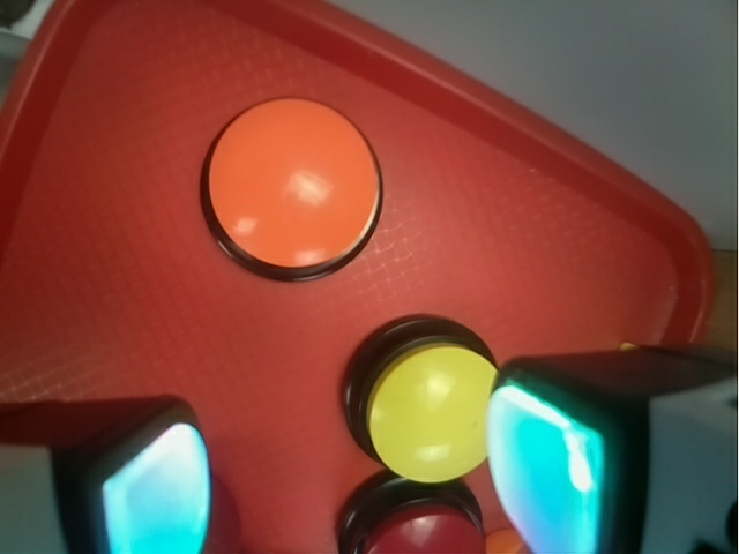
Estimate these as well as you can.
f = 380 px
Depth to the surface at (550,115), please. Report lengths in cm.
~20.1 cm

How far off is the surface at (457,524) from whoever took this picture in cm?
~19.0 cm

What distance separates the surface at (389,534) from the camera in cm?
~18.4 cm

I want to know how far the surface at (646,281) is from the camera. Report lengths in cm.
~22.7 cm

What's the 3D distance the surface at (154,389) to the surface at (424,64) in cm?
~21.3 cm

How far does the surface at (154,389) lie from the point of view of this shot in cm?
~19.0 cm

How much distance lies between the surface at (458,365) and the surface at (550,115), point to point in cm?
~14.5 cm

